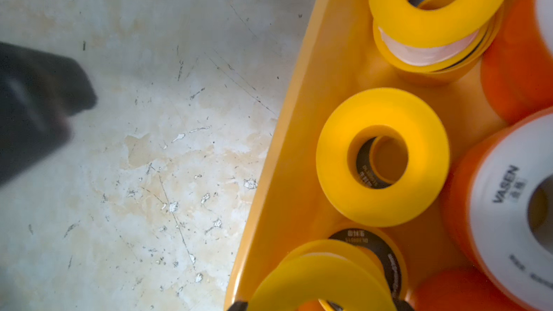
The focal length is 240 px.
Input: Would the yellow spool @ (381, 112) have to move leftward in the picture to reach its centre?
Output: yes
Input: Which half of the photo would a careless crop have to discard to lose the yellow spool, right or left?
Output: right
